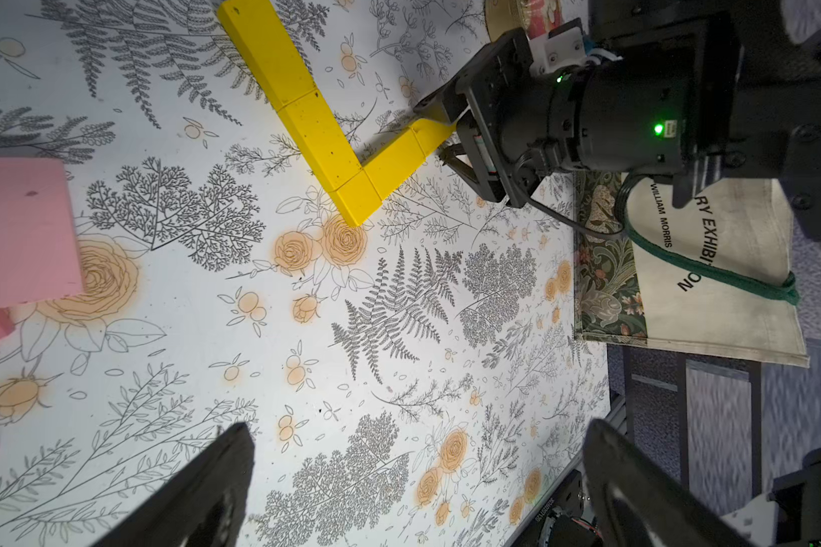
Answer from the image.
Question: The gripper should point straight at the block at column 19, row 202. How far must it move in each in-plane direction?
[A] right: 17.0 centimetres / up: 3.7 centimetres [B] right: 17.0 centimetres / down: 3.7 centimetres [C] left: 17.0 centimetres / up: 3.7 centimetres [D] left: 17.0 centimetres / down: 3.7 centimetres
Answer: C

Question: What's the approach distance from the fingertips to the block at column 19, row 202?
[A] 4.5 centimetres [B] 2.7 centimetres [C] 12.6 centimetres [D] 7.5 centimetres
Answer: D

